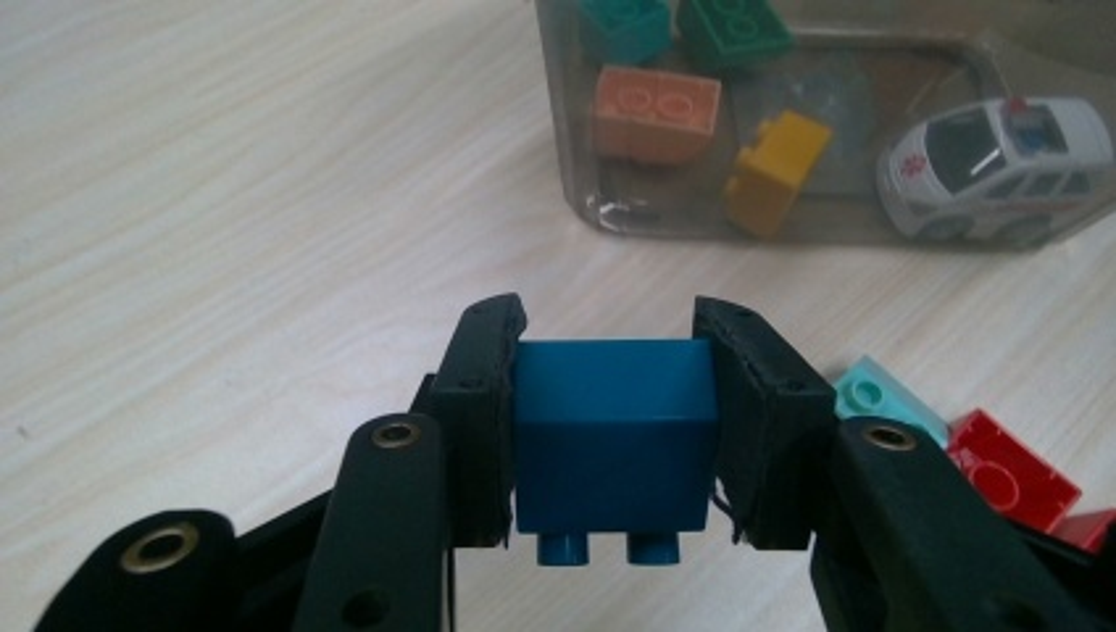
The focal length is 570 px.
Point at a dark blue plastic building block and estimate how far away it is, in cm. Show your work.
Position in the image: (617, 396)
Edges: (613, 343), (618, 530)
Size in pixels = sqrt((618 - 613)**2 + (530 - 343)**2) = 187 px
True size ~ 3.2 cm
Distance = focal length * true size / size in pixels = 570 * 3.2 / 187 = 9.8 cm
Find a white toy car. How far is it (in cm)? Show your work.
Position in the image: (990, 175)
Edges: (996, 101), (996, 238)
Size in pixels = 238 - 101 = 137 px
True size ~ 4.9 cm
Distance = focal length * true size / size in pixels = 570 * 4.9 / 137 = 20.4 cm
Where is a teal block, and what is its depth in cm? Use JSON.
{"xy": [872, 396], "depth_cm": 16.5}
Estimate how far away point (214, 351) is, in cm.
21.0
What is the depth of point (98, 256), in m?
0.23
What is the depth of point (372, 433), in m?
0.07
